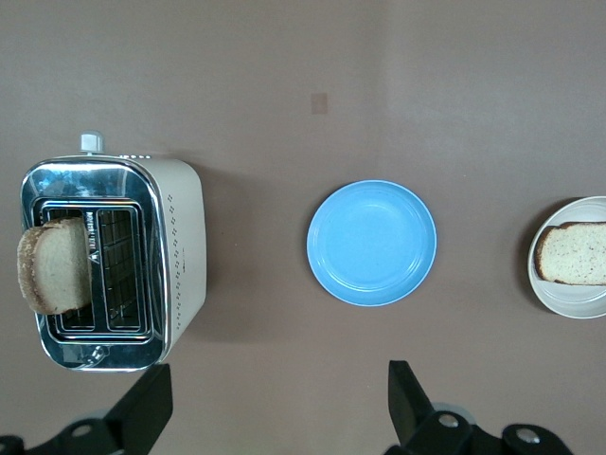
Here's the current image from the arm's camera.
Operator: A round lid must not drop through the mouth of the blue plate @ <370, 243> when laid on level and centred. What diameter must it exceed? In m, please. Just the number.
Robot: 0.186
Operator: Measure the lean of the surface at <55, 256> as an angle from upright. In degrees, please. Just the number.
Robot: 12
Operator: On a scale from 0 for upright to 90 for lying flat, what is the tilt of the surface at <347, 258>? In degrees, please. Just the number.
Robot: 89
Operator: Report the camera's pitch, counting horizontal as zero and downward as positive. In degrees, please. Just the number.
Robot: 80
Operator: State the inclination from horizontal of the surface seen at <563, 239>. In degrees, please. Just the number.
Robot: 3
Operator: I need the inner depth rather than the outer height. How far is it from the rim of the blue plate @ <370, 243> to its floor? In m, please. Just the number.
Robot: 0.015
